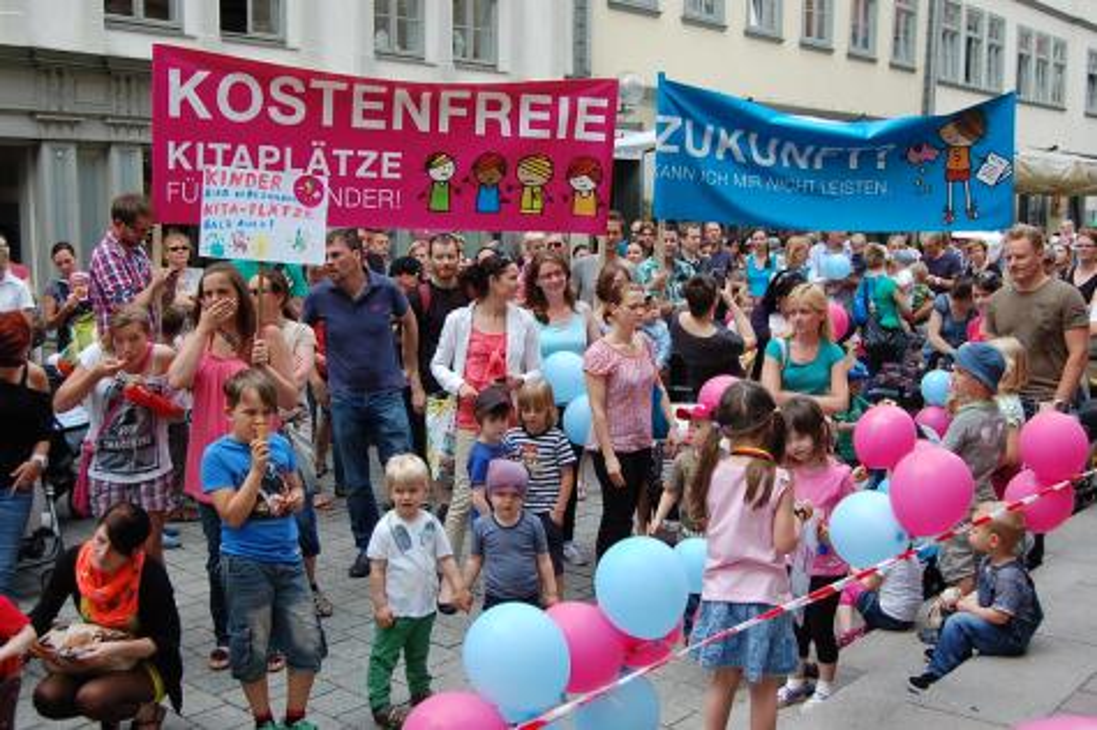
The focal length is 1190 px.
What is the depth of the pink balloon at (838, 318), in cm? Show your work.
Endpoints: (834, 300), (838, 341)
Physical size ≈ 31.2 cm
Size in the image = √((838 - 834)² + (341 - 300)²) = 41 px
Depth = focal length × physical size / size in the image = 1190 × 31.2 / 41 = 905.6 cm
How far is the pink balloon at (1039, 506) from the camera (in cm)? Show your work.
Endpoints: (1003, 498), (1075, 498)
Physical size ≈ 33.1 cm
Size in the image = 1075 - 1003 = 72 px
Depth = focal length × physical size / size in the image = 1190 × 33.1 / 72 = 547.1 cm
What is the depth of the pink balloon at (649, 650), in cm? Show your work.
Endpoints: (624, 650), (681, 639)
Physical size ≈ 20.6 cm
Size in the image = √((681 - 624)² + (650 - 639)²) = 58 px
Depth = focal length × physical size / size in the image = 1190 × 20.6 / 58 = 422.7 cm
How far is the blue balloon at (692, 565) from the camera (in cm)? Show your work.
Endpoints: (691, 537), (691, 594)
Physical size ≈ 22.0 cm
Size in the image = 594 - 537 = 57 px
Depth = focal length × physical size / size in the image = 1190 × 22.0 / 57 = 459.3 cm
